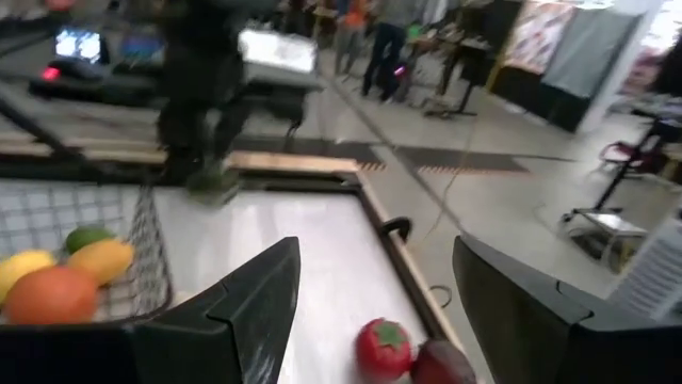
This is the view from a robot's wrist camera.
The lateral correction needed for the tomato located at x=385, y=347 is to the right.
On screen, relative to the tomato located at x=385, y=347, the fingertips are higher.
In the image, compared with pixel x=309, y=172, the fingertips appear lower.
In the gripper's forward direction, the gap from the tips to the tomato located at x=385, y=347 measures 21 centimeters.
